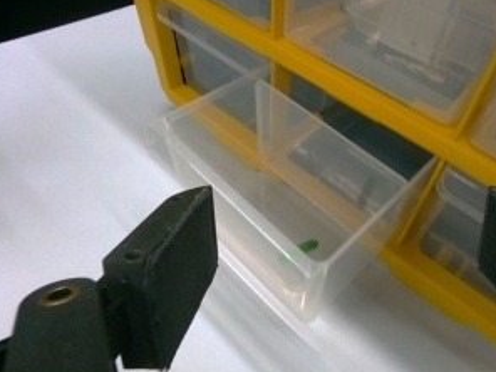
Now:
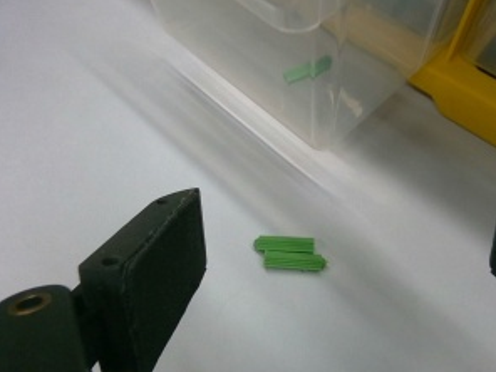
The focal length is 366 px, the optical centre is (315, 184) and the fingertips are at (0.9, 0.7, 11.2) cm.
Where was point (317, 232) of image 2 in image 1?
out of view
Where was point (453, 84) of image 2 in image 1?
[404, 264]
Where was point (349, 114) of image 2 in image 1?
[335, 286]
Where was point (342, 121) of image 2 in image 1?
[330, 291]
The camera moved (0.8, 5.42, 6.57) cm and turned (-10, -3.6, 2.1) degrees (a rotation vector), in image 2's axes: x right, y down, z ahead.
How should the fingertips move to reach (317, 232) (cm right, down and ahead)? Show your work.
Same point in image 1: out of view, so can't triangulate
Depth ≈ 15.8 cm
Right of the camera = (x - centre x) * depth / focal length = (317 - 315) * 15.8 / 366 = 0.1 cm
Down from the camera = (y - centre y) * depth / focal length = (232 - 184) * 15.8 / 366 = 2.1 cm
From the fingertips = (right, down, depth) - fingertips = (0.1, 2.1, 15.8) - (0.9, 0.7, 11.2) = (-0.8, 1.4, 4.6) cm
Between the fingers? no
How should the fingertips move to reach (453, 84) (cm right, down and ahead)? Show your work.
Same point in image 1: (404, 264)
Lens distortion: small
Without the rotation = (404, 264) rotated by (10, 3.6, -2.1) degrees = (428, 196)
Shift in y = 196 - 84 = 112 px
Pixels from centre = 196 - 184 = 12 px
Depth = (focal length * move down - pixels from centre * move ahead) / shift = (366 * 5.42 - 12 * 6.57) / 112 = (1983.72 - 78.84) / 112 = 1904.88 / 112 = 17.0 cm
Right of the camera = (x - centre x) * depth / focal length = (453 - 315) * 17.0 / 366 = 6.4 cm
Down from the camera = (y - centre y) * depth / focal length = (84 - 184) * 17.0 / 366 = -4.6 cm
From the fingertips = (right, down, depth) - fingertips = (6.4, -4.6, 17.0) - (0.9, 0.7, 11.2) = (5.5, -5.3, 5.8) cm
Between the fingers? no
